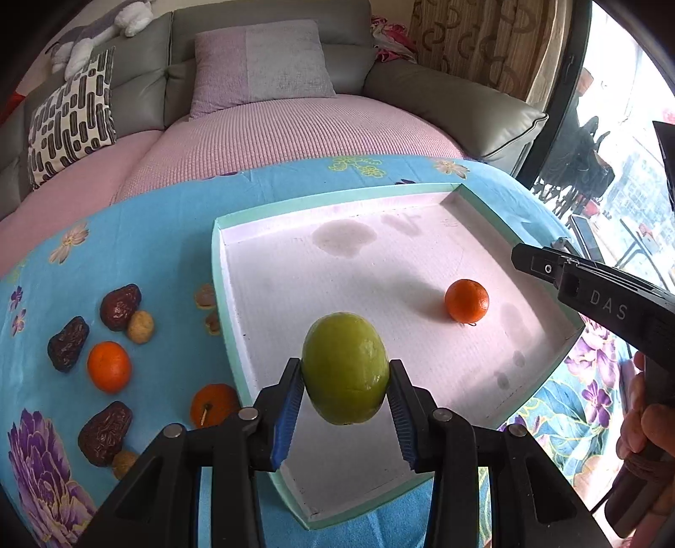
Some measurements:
Q: Does the green fruit at (345, 366) measure less than 70 millimetres from side to side? Return a boolean.
A: True
Q: Which is nearer to the camera, would you say: the blue flowered cloth at (151, 240) or the green fruit at (345, 366)?
A: The green fruit
Q: Guess how far the small rough brown longan at (141, 324) is from the lens. No need to be exact.
A: 149 millimetres
Q: Work out how far the small rough brown longan at (141, 324) is from the blue flowered cloth at (151, 240). No need to be exact.
A: 112 millimetres
